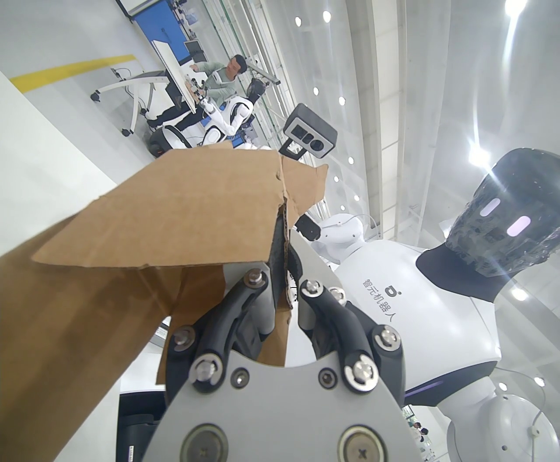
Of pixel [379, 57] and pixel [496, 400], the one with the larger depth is pixel [379, 57].
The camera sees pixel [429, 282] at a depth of 349 mm.
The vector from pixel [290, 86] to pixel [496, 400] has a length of 7034 mm.
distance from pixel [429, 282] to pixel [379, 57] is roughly 5113 mm
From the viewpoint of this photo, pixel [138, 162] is 2045 mm away.
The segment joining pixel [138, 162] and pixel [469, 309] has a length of 2607 mm.
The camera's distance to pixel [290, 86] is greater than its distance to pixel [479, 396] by 5524 mm.
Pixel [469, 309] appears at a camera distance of 324 mm.
